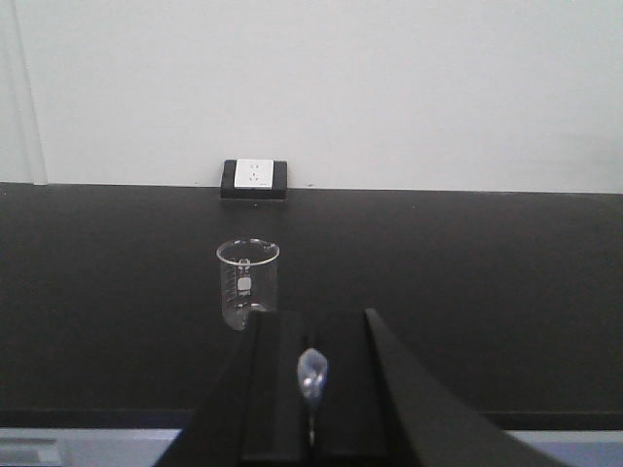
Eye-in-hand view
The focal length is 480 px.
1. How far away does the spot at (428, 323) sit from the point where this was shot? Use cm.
59.7 cm
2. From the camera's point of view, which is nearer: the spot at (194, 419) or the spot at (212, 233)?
the spot at (194, 419)
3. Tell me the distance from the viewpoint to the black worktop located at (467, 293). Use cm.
67.2 cm
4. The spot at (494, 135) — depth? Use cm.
109.7 cm
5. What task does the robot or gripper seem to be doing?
Approaching a glass beaker
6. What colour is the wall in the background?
The wall is white or very pale grey.
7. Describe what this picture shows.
A dark gripper reaches over a black table towards a clear glass beaker, with a small black and white device at the table's far edge and a pale wall behind.
